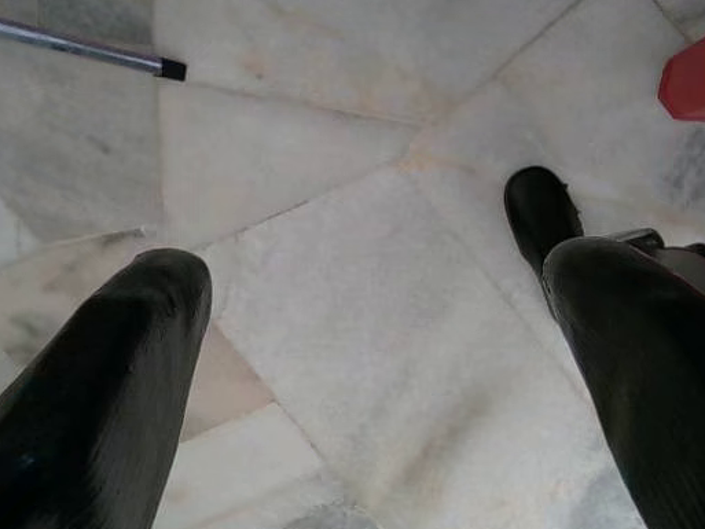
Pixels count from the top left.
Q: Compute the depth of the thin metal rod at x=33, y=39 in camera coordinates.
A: 0.668 m
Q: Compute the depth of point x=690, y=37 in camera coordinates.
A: 0.569 m
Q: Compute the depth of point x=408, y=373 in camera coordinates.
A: 0.689 m
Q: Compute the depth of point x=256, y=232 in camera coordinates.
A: 0.693 m
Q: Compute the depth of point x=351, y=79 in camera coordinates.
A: 0.634 m
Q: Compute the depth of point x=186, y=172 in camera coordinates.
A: 0.696 m
